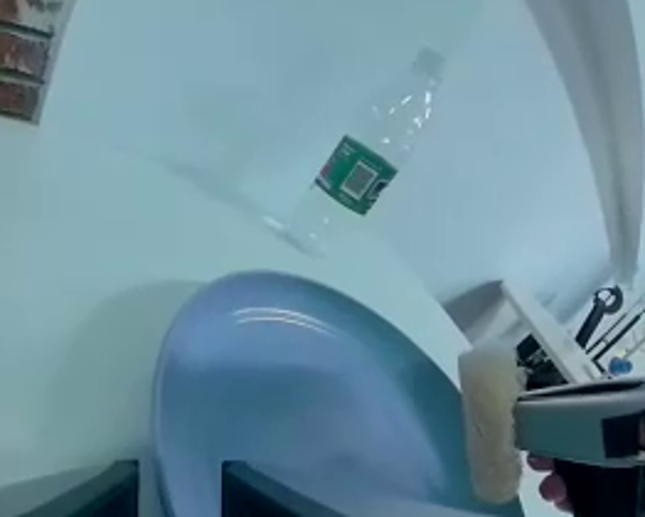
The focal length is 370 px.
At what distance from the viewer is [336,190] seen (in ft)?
1.226

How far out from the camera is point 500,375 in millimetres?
198

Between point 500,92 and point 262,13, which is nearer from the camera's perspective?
point 262,13

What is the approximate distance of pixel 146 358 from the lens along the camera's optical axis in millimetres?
168

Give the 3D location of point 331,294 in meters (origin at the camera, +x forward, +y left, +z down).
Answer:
(0.264, -0.006, 0.024)

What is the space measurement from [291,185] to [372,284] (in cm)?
15.9

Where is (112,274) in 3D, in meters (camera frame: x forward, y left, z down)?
(0.195, 0.122, 0.008)

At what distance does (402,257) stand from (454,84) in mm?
491

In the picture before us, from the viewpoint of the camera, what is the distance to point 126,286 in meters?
0.196

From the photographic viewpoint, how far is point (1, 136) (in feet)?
0.728

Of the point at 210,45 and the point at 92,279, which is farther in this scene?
the point at 210,45

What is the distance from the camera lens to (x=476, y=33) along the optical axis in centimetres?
74.0

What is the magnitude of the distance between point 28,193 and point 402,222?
92.2 centimetres

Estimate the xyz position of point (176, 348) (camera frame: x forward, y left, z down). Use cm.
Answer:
(13.6, 5.6, 3.6)

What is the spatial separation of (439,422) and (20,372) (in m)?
0.264

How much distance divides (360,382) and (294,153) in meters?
0.301

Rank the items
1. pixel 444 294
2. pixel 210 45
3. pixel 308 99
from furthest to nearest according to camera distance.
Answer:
pixel 444 294
pixel 308 99
pixel 210 45

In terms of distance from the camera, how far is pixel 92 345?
0.150 m

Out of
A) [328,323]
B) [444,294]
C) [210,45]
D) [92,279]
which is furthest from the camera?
[444,294]

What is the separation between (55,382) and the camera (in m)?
0.122

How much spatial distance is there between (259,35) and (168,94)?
10.9 centimetres

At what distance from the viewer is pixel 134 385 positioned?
0.496ft

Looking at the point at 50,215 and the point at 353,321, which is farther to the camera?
the point at 353,321
